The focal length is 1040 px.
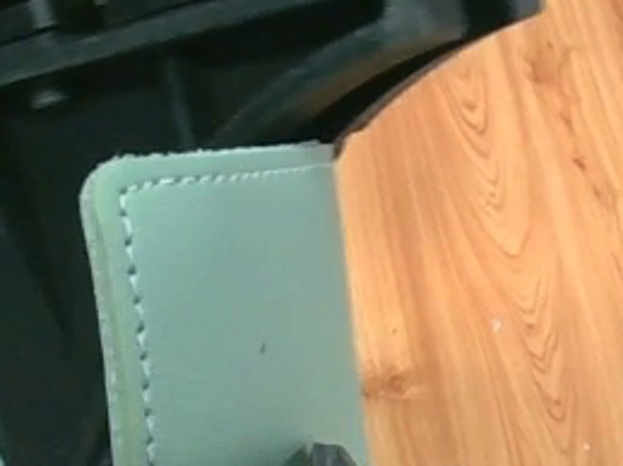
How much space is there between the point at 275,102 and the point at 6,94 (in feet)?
0.138

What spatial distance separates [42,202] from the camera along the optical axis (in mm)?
164

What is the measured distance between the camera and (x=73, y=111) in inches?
6.11

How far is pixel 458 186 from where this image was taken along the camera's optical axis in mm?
623

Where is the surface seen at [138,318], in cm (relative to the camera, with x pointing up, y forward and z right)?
(-0.9, 11.1, -1.9)

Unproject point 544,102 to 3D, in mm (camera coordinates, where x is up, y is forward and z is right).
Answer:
(82, 675, 148)

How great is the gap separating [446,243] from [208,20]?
47.4cm

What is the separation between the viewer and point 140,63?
0.145 metres

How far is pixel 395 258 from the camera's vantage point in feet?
1.925

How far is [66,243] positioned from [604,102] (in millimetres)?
580

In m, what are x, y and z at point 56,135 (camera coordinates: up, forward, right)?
(0.014, 0.158, -0.039)

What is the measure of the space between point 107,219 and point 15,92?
0.051 m

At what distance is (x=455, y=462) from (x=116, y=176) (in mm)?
453

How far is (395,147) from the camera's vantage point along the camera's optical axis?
24.53 inches

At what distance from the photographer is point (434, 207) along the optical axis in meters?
0.610

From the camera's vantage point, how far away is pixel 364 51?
0.419 feet

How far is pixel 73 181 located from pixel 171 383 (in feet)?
0.183

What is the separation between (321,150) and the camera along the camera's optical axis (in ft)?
0.493
